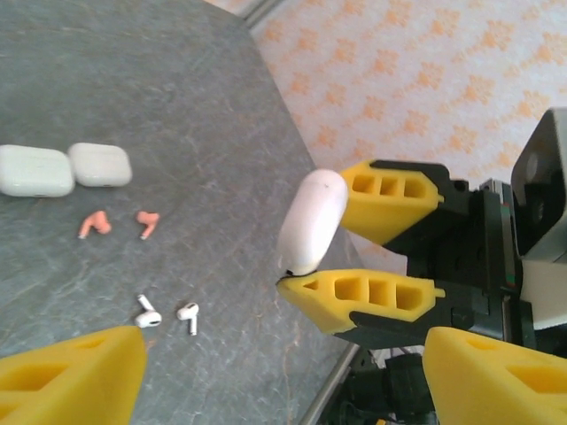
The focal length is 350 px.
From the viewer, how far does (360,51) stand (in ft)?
2.428

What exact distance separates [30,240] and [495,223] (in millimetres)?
332

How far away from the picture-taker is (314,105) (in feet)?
2.670

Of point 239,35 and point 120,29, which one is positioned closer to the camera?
point 120,29

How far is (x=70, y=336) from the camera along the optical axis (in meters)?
0.282

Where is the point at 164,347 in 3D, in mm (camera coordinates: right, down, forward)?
(-113, 132, 341)

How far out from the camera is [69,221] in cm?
31.7

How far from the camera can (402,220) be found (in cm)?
17.9

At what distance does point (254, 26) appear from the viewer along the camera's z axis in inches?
32.68

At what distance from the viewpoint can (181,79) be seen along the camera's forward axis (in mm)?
528

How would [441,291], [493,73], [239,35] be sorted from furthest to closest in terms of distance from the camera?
1. [239,35]
2. [493,73]
3. [441,291]

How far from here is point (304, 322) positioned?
0.530m

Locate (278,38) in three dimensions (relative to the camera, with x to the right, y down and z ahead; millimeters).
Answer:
(-1, -415, 822)

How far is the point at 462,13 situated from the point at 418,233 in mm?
646

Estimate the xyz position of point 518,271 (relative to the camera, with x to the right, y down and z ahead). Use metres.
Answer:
(0.107, 0.026, 0.154)

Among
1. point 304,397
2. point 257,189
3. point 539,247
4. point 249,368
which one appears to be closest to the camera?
point 539,247

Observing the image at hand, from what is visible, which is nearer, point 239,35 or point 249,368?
point 249,368

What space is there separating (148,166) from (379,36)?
0.565m

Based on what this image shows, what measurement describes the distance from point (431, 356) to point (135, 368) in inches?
2.92

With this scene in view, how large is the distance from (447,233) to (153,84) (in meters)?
0.435

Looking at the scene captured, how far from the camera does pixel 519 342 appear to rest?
14.0cm

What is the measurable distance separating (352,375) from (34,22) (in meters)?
0.622

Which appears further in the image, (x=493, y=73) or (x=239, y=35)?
(x=239, y=35)
